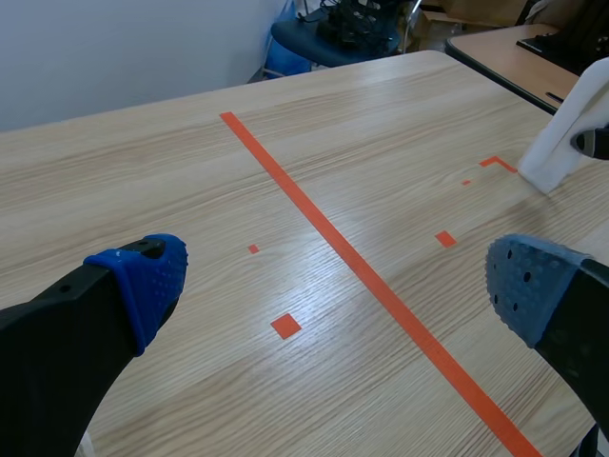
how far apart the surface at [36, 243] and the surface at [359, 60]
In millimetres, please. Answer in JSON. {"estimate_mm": 1350}
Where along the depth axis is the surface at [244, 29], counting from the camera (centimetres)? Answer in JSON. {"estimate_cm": 155.5}
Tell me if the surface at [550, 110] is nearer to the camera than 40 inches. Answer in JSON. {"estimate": true}
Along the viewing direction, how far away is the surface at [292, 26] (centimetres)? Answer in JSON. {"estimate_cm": 155.2}
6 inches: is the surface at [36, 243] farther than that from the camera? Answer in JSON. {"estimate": true}
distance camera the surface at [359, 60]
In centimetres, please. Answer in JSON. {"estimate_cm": 142.3}
